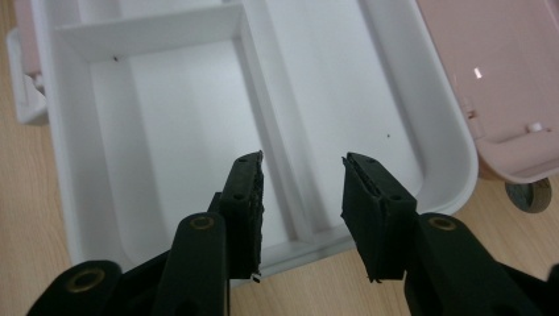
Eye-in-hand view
Estimate the true distance between the spot at (20, 134) and the spot at (344, 254). Measure in mm. Answer in JSON. -> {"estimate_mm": 271}
From the viewpoint of this shot, is the spot at (61, 26) under 290 mm away? Answer in JSON. -> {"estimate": true}
Can you estimate how far the spot at (32, 74) is from the spot at (61, 26) (mm)? Answer in JSON. -> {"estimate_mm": 26}
Depth to the spot at (20, 134), please. Measure in mm. Answer in JSON. -> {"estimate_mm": 219}
What's the camera's distance to the spot at (344, 254) (mm)? Answer in JSON. -> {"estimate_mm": 234}
From this vantage point, how far off is the spot at (497, 232) (mm)? Answer in JSON. -> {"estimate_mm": 256}
i need the depth for the spot at (32, 74)
Measure in mm. Answer in JSON. -> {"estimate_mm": 108}
Range to the spot at (509, 111) (mm)? Answer in JSON. -> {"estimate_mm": 179}
